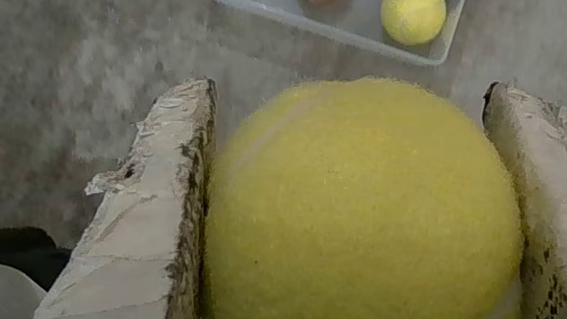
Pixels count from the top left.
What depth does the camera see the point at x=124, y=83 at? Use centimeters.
63.1cm

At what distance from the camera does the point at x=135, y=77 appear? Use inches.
24.8in

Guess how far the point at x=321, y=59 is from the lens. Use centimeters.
61.1cm

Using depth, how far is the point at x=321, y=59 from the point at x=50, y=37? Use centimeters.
30.3cm

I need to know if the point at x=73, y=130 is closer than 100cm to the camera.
Yep

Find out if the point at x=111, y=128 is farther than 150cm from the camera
Nope

